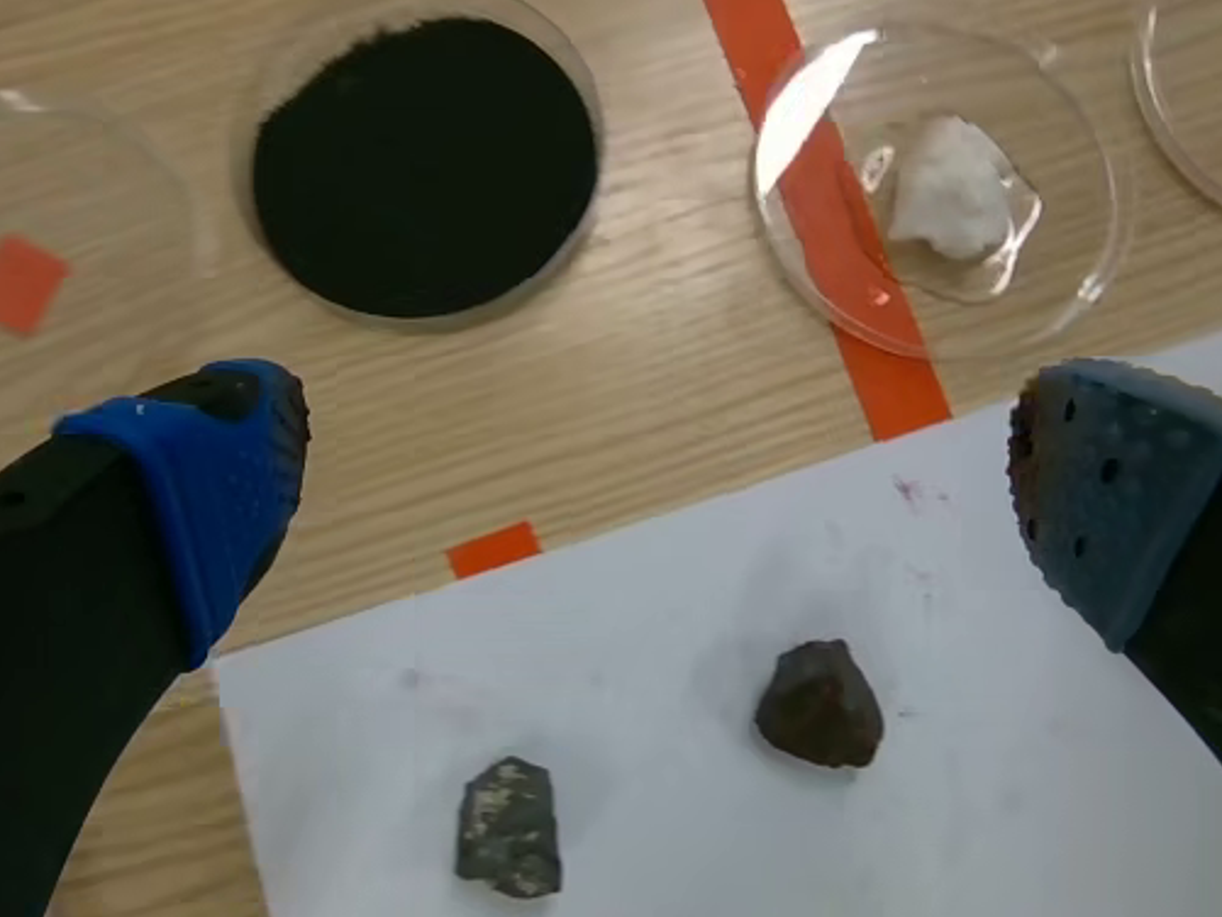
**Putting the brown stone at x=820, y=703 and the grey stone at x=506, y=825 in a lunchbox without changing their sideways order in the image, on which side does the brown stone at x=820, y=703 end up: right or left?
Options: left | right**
right

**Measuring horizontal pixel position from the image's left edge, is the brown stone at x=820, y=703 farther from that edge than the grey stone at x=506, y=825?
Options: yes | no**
yes

